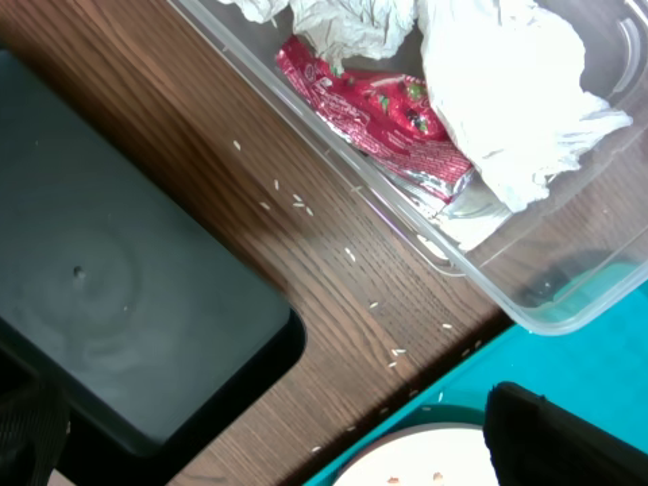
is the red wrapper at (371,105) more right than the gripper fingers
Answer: Yes.
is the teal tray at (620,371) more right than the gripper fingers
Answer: Yes.
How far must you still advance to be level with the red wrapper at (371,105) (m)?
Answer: Looks like 0.17 meters.
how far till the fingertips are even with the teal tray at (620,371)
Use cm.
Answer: 15 centimeters ahead.
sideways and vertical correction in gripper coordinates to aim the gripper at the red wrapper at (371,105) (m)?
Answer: Go 0.05 meters right and 0.04 meters up.
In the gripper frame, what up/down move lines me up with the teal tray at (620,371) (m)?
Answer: You'd move 0.13 meters down.
